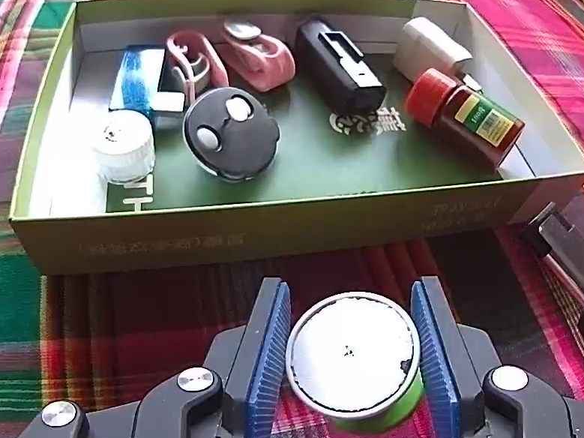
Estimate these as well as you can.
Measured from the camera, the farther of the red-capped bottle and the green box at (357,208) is the red-capped bottle.
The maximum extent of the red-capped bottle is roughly six centimetres.
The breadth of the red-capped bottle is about three centimetres.
